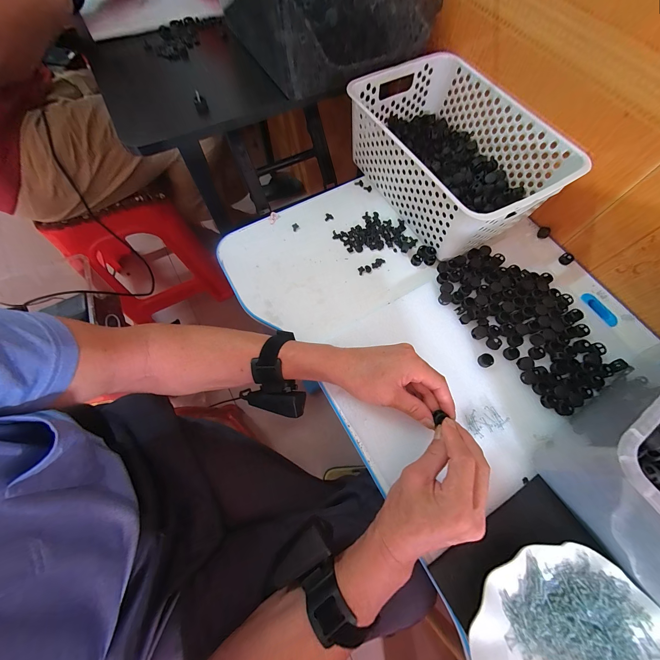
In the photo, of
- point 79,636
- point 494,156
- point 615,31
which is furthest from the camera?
point 494,156

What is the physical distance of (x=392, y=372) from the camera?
0.290 m

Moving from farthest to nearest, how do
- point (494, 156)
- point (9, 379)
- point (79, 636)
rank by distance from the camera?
point (494, 156), point (79, 636), point (9, 379)

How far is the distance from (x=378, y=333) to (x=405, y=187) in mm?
221

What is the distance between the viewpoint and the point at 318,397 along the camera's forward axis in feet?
3.380

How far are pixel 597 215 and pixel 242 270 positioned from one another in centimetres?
51.8

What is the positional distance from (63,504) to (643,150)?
69.9 cm

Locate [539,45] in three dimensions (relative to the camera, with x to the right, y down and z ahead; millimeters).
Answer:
(274, -372, 363)

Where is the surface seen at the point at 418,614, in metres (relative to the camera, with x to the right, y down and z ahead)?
(0.095, 0.304, 0.297)

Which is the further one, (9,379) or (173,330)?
(173,330)

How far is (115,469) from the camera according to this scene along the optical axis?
0.324 m

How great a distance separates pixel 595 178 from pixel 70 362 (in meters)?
0.638

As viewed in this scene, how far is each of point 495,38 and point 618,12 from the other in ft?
0.517

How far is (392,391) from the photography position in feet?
0.972

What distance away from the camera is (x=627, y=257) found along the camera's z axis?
38.3cm

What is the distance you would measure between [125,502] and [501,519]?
1.335 feet

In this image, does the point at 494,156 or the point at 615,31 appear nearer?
the point at 615,31

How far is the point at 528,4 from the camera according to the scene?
1.164ft

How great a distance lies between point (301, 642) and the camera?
0.248 meters

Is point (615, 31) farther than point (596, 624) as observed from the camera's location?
Yes

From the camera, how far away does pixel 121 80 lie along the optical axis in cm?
52.7

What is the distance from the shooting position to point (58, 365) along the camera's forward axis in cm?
23.2

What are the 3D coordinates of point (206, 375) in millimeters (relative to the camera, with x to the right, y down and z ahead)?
(-143, 53, 321)
